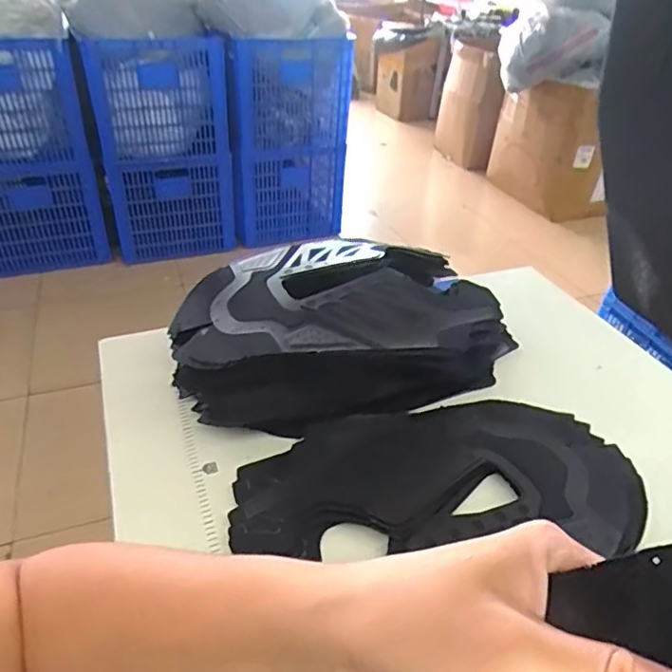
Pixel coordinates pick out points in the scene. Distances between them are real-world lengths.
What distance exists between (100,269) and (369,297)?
6.364 feet

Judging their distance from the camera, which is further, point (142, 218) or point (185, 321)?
point (142, 218)

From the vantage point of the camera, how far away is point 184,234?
236.8 centimetres

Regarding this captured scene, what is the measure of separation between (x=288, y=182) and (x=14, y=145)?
1075 millimetres

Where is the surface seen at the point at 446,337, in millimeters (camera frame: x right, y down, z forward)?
(98, 1, 499)

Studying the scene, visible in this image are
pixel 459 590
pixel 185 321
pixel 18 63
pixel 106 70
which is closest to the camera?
pixel 459 590

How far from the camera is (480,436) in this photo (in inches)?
18.50

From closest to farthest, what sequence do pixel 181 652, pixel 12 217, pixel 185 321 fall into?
pixel 181 652, pixel 185 321, pixel 12 217

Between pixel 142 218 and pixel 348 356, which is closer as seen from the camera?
pixel 348 356

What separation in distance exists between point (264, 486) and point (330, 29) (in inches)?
98.64

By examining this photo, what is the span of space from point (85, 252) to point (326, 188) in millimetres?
1094

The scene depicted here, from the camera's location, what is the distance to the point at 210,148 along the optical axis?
7.741 ft

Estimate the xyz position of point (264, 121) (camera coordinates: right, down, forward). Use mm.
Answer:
(-311, -932, 2435)

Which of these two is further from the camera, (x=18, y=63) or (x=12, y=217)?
(x=12, y=217)

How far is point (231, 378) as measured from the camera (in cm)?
45.9

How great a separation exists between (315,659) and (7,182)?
7.021ft

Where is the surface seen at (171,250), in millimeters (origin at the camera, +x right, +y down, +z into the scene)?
(-696, -363, 2374)

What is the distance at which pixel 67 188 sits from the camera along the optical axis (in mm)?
2003

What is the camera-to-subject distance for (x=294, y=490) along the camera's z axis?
42.7 centimetres

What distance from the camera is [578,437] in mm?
487

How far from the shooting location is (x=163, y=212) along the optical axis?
90.08 inches

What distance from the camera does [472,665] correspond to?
6.34 inches

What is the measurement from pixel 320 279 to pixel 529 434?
230 mm
